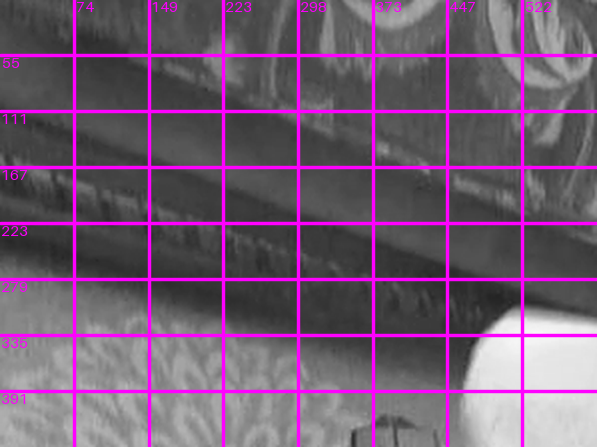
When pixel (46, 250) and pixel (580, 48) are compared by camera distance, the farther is pixel (46, 250).
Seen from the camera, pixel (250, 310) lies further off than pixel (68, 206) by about 19.3 cm.
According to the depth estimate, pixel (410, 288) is 73.8 cm from the camera.
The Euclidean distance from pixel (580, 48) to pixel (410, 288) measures 26.7 cm.
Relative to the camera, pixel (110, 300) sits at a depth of 74.6 cm.
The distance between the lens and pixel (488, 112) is 59.5 cm.
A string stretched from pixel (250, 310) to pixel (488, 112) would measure 36.6 cm.
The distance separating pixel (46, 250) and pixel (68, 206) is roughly 15.2 cm.
